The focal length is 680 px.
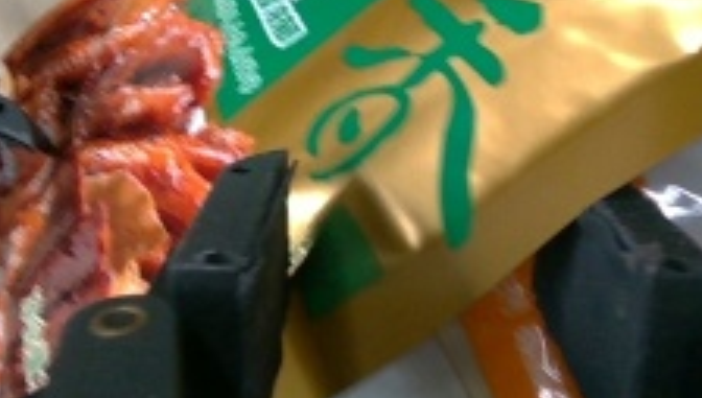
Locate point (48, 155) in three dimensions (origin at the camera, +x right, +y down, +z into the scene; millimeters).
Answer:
(-74, -11, 165)

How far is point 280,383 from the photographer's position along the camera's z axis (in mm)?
103

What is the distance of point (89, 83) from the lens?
0.545 ft

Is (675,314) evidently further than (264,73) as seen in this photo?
No

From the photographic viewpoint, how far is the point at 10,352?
14.4 centimetres

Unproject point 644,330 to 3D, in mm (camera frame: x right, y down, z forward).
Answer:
(30, 13, 70)

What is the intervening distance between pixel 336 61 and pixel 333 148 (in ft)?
0.059

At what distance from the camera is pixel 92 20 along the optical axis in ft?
0.589

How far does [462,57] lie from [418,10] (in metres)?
0.015

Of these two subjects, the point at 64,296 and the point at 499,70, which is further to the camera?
the point at 64,296

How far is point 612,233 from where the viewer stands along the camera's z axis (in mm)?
75

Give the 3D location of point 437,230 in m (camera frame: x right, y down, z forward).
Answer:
(0.013, 0.005, 0.103)

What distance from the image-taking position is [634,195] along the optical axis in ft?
0.273

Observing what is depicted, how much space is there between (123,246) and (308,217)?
0.159 feet

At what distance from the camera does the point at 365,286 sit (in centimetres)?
10.8

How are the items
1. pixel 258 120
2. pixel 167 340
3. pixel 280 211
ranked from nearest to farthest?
pixel 167 340 < pixel 280 211 < pixel 258 120

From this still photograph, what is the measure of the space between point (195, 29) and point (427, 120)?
0.219 feet

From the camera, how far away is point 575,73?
99 millimetres

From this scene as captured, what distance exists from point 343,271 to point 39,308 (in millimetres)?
73

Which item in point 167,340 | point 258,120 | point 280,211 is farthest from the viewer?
point 258,120

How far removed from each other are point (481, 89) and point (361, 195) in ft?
0.082

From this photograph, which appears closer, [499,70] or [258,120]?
[499,70]

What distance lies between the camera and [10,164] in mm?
180
